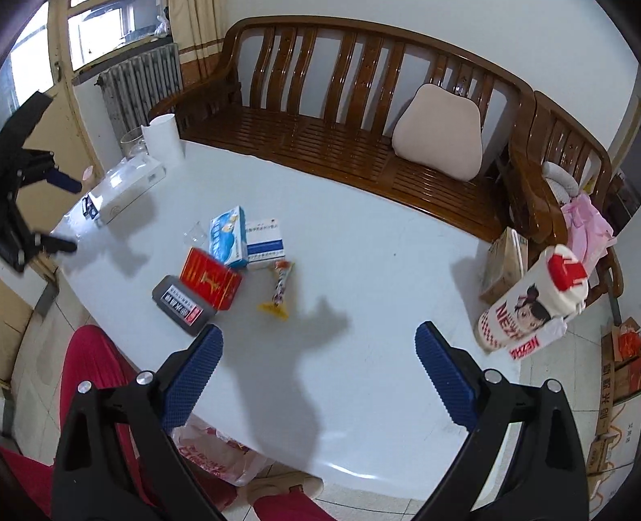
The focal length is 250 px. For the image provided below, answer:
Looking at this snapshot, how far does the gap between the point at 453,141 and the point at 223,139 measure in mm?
1011

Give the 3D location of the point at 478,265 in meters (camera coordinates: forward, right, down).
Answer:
(0.403, 0.299, 0.010)

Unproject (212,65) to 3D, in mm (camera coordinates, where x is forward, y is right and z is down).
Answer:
(973, -605, -1086)

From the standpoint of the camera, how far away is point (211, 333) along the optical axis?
9.8 centimetres

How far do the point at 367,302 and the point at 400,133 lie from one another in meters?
0.865

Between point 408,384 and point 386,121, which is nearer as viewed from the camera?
point 408,384

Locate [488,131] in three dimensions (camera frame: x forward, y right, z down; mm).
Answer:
(918, 850, -646)

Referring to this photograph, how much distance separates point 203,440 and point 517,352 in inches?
28.53

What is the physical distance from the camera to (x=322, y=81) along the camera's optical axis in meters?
1.063

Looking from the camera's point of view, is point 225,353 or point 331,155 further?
point 331,155

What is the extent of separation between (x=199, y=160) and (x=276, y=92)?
2.910ft

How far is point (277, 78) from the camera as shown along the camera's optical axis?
1.063m

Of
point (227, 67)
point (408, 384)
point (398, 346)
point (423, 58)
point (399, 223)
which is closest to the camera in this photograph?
point (408, 384)

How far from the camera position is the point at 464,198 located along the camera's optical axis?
34.44 inches

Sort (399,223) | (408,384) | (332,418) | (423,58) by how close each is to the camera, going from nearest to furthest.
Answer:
1. (332,418)
2. (408,384)
3. (399,223)
4. (423,58)

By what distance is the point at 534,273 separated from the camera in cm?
20.9

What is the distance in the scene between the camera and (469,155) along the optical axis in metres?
0.857

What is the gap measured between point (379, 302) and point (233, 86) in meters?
1.459

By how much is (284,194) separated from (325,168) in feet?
1.539

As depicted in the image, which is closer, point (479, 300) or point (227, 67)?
point (479, 300)

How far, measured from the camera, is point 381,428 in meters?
0.250

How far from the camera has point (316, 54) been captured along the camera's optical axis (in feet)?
3.169

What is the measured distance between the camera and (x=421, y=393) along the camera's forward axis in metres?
0.276
